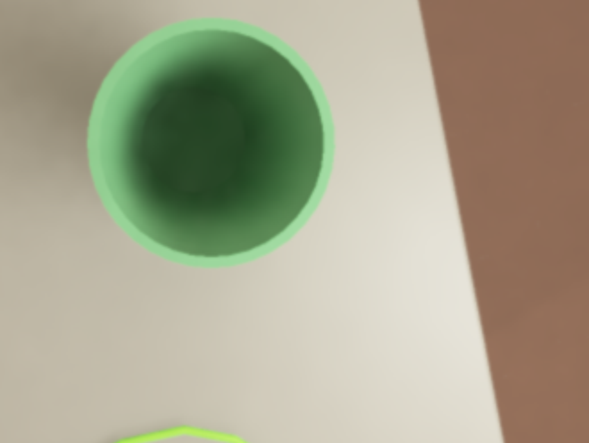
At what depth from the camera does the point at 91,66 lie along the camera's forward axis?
1.007ft

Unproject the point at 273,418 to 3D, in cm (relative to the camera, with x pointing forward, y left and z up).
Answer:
(33.6, 0.9, -8.3)

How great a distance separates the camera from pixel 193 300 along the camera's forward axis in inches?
12.77

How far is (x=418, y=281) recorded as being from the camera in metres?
0.340

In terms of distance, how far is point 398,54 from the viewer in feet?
1.074

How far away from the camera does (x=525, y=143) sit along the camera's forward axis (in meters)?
1.274

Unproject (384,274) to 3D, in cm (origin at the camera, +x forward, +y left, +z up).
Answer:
(33.7, -3.7, -2.2)

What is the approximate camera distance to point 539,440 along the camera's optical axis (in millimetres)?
1338

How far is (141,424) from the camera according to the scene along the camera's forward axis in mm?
326

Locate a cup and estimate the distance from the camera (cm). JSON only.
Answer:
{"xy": [211, 142], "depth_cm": 31.4}

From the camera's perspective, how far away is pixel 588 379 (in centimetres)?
133.9
